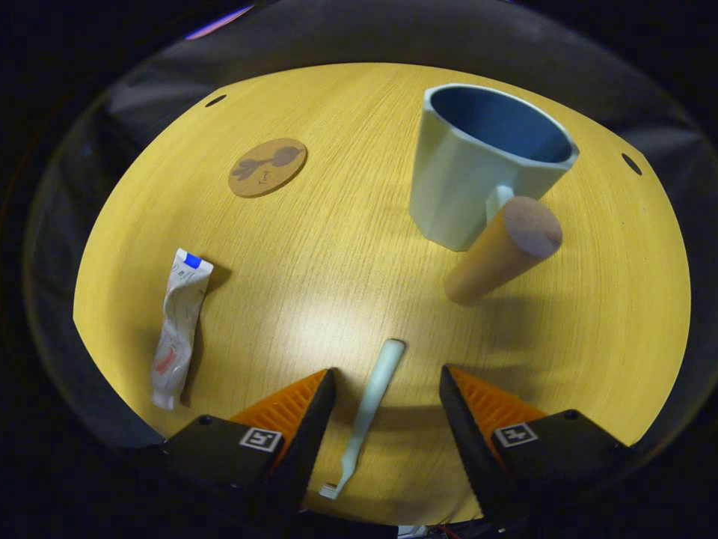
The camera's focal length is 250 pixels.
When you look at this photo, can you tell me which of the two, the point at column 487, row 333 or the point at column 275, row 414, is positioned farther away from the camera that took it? point at column 487, row 333
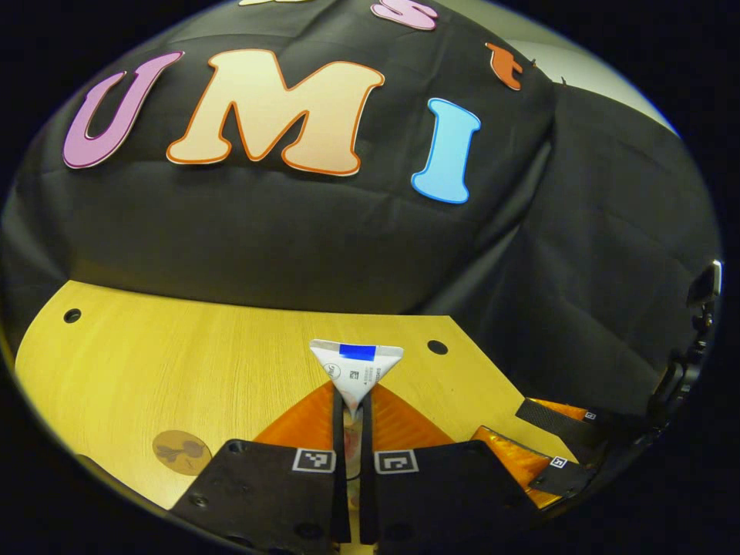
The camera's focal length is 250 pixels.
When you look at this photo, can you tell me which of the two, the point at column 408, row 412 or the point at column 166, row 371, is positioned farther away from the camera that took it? point at column 166, row 371
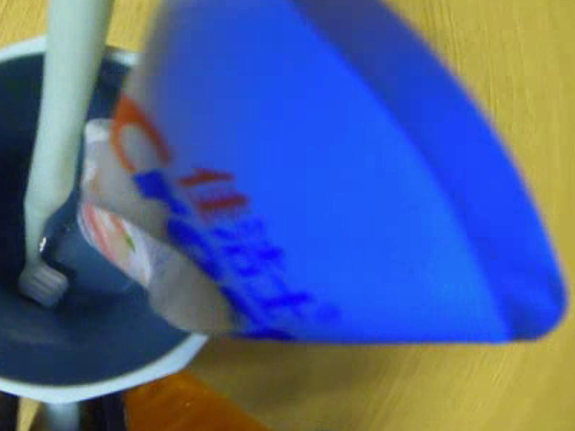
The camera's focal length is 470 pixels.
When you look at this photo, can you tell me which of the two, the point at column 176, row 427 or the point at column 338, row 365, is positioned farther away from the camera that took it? point at column 338, row 365
